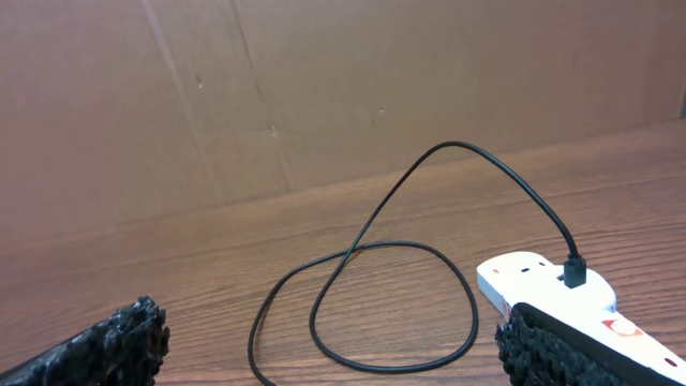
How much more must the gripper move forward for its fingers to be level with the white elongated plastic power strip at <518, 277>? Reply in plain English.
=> Along the tool axis, the white elongated plastic power strip at <518, 277> sits beyond the tool tip by 17.4 centimetres.
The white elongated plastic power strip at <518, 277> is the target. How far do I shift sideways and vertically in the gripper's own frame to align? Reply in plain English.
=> The in-plane displacement from the gripper axis to the white elongated plastic power strip at <518, 277> amounts to 15.5 centimetres to the right and 12.3 centimetres down.
